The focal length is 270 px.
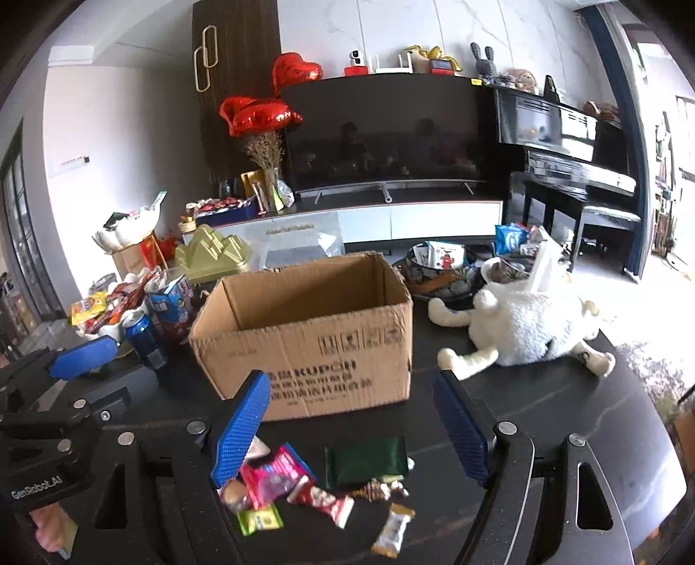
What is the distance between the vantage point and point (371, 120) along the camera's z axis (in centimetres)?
133.5

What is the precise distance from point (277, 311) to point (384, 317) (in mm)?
200

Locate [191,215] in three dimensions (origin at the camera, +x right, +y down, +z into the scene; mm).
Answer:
(-1015, -531, 1418)

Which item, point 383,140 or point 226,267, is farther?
point 383,140

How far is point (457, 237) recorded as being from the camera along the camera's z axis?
142.5 centimetres

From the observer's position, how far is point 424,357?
1.289 ft

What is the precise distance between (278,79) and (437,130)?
102.4 cm

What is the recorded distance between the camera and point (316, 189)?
1.588 meters

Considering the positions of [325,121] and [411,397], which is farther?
[325,121]

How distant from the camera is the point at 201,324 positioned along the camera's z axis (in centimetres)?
27.2

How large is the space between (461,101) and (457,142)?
288 millimetres

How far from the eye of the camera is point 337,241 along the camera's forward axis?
53.1 cm

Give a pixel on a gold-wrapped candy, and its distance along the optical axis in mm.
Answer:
(392, 528), 186 mm

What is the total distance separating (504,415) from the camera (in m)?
0.284

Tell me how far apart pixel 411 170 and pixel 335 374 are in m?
1.567

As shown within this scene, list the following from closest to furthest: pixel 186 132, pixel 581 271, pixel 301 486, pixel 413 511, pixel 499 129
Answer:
pixel 413 511
pixel 301 486
pixel 499 129
pixel 581 271
pixel 186 132

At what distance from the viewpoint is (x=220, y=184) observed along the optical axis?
157.4cm

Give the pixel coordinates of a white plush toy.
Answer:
(525,326)

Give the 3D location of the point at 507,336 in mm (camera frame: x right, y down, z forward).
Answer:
(214, 52, 323)
